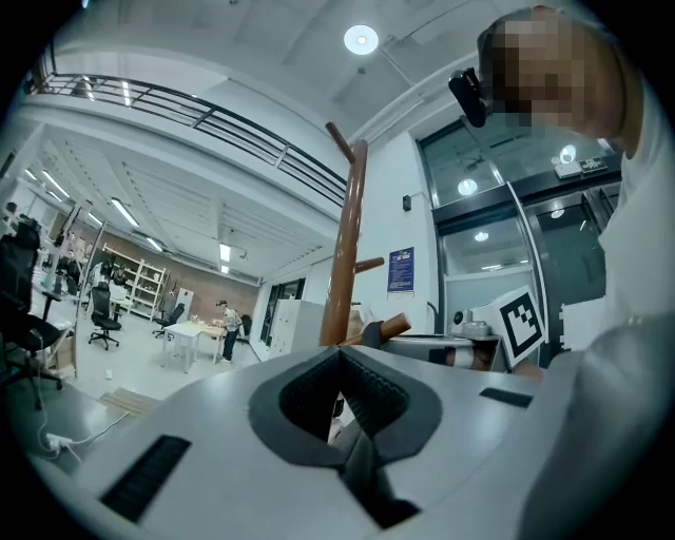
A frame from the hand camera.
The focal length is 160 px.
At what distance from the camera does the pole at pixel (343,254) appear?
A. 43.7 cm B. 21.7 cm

B

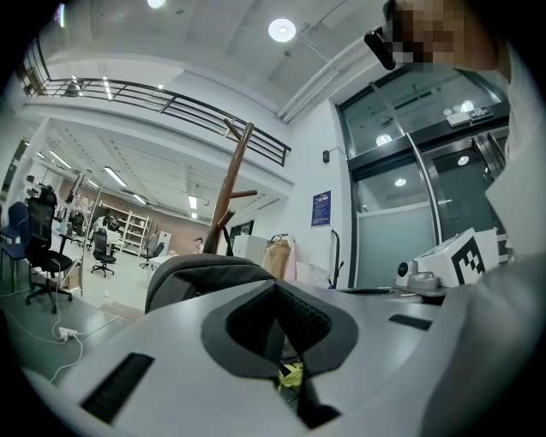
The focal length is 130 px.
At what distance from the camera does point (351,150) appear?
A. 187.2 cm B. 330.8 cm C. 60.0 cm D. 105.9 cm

A

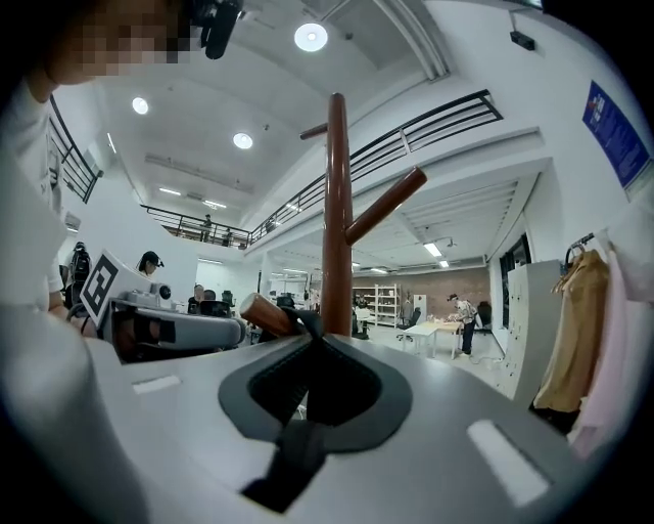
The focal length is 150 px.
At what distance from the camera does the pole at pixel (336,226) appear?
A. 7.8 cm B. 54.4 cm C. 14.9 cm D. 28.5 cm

C

